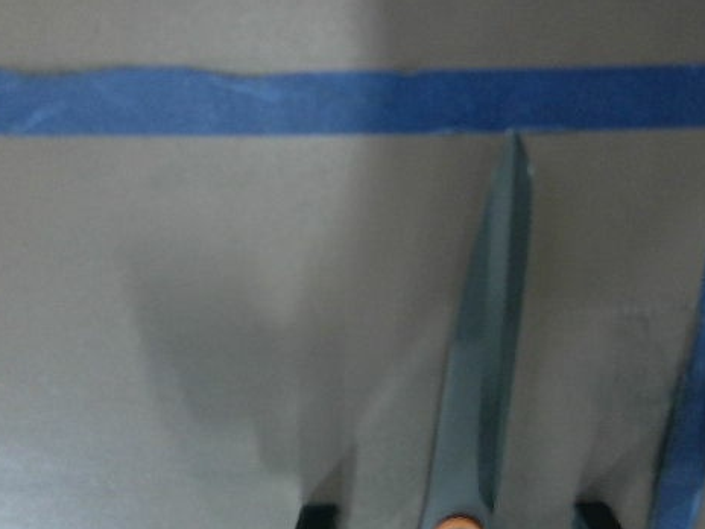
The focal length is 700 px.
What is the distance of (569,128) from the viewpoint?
0.113 metres

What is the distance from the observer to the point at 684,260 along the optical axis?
0.121 metres

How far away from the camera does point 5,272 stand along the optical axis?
13.1 centimetres

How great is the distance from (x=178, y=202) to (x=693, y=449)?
0.111 m

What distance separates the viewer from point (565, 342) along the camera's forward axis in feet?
0.425

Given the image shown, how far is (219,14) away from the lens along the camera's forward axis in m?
0.110

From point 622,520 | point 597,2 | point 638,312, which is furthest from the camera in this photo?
point 622,520

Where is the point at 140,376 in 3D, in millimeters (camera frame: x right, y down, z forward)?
(-41, 22, 138)

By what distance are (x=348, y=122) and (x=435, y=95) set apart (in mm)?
15

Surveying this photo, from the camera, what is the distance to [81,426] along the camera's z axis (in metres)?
0.144

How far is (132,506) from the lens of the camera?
0.152 m

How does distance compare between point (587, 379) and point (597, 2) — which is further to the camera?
point (587, 379)

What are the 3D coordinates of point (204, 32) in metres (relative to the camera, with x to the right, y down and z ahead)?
(-0.023, -0.036, 0.111)

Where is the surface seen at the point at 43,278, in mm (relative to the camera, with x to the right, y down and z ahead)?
(-56, 3, 131)

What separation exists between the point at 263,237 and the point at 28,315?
0.047 m

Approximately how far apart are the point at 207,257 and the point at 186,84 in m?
0.030

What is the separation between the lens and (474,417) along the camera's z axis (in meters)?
0.134

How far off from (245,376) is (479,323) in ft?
0.152

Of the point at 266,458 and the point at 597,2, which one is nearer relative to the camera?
the point at 597,2

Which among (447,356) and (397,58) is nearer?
(397,58)

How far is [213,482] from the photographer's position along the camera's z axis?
148mm

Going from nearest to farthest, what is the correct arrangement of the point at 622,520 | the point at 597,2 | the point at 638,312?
1. the point at 597,2
2. the point at 638,312
3. the point at 622,520

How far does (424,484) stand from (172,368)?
2.23 inches
